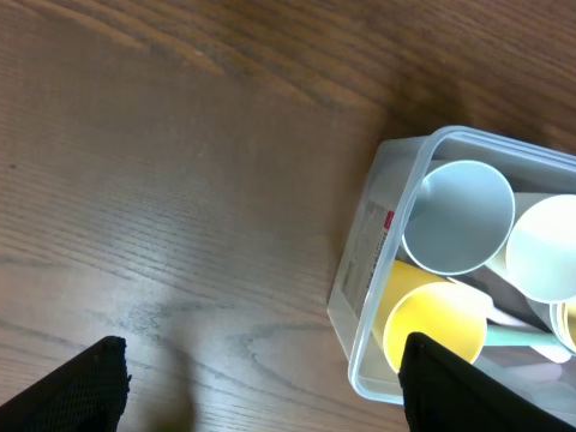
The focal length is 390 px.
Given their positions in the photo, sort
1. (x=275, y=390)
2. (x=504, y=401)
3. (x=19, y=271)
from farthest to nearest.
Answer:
(x=275, y=390), (x=19, y=271), (x=504, y=401)

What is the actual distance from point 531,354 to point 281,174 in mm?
317

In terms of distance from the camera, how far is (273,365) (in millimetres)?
361

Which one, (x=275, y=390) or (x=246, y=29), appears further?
(x=275, y=390)

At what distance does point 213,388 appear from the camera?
1.164ft

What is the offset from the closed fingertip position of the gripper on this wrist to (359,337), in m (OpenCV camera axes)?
(0.054, 0.045, 0.161)

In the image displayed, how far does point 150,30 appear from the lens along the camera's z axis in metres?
0.280

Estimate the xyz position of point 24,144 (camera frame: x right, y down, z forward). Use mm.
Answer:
(-201, -55, 280)

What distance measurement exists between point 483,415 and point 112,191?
0.296m

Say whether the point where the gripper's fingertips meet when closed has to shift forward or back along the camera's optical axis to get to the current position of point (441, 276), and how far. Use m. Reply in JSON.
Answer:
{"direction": "forward", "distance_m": 0.188}

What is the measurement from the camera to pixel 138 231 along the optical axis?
1.021 ft

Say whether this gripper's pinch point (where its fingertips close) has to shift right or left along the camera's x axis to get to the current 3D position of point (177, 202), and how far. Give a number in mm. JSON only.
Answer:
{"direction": "left", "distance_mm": 82}

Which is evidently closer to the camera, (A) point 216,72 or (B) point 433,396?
(B) point 433,396

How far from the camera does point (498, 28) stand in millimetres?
329

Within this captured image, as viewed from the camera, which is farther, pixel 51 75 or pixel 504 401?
pixel 51 75

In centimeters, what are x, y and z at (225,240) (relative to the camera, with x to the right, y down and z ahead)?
(-5.4, 2.1, 32.7)

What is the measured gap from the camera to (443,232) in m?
0.297

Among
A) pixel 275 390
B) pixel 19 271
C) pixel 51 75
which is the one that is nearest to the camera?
pixel 51 75

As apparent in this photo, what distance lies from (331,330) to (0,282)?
0.287 metres

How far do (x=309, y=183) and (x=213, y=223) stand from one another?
8.7 centimetres

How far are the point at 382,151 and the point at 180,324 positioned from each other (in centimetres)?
22.6

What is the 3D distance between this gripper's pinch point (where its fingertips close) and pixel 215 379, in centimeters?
29.0

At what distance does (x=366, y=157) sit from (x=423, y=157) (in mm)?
95

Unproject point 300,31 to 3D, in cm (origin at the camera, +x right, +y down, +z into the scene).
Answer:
(0.9, -14.2, 30.1)

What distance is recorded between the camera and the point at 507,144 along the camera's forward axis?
24.0 centimetres

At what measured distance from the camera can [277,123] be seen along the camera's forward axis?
31.3 centimetres

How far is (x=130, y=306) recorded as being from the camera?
0.323 meters
